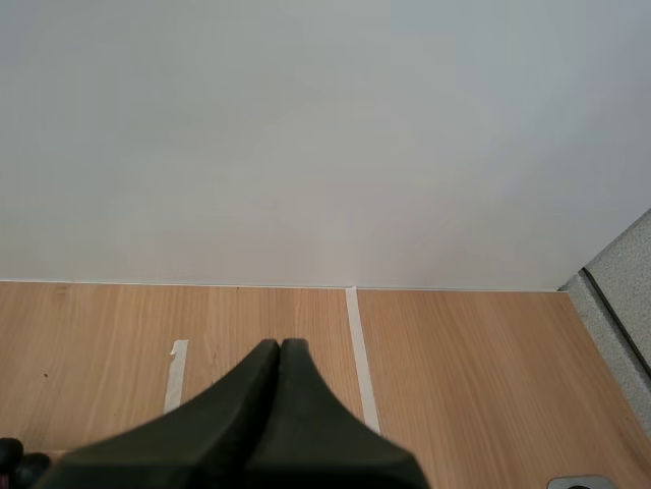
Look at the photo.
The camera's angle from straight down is 41 deg.
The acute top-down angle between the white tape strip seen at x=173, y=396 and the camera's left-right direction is 84 deg.
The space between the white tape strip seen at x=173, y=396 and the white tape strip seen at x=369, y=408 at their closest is 152 mm.
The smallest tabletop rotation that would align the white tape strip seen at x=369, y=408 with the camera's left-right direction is 84 deg.
